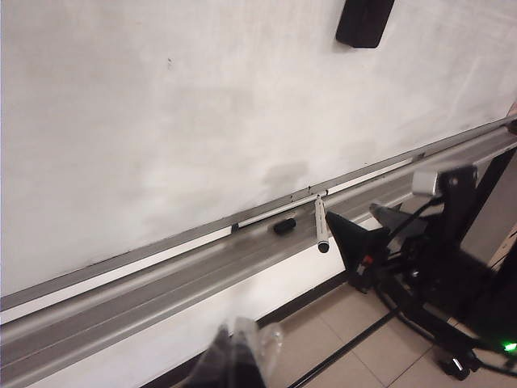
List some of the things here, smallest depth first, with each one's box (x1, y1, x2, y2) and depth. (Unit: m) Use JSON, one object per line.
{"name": "whiteboard", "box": [2, 0, 517, 295], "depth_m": 0.318}
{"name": "black whiteboard eraser", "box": [335, 0, 394, 48], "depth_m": 0.394}
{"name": "black whiteboard eraser", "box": [273, 218, 296, 235], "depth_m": 0.533}

